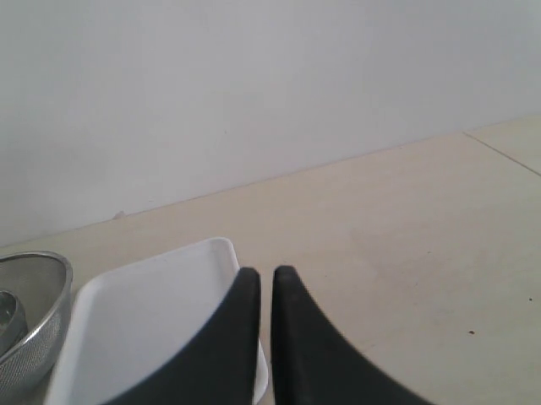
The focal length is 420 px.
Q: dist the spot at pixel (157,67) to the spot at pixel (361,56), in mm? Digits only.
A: 298
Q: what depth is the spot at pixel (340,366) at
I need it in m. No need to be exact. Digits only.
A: 0.07
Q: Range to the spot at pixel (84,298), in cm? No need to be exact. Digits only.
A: 51
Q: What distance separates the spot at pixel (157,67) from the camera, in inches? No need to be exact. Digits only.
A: 24
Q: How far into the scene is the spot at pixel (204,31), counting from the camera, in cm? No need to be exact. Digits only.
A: 58
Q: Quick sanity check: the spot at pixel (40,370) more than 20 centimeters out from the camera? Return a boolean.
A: True
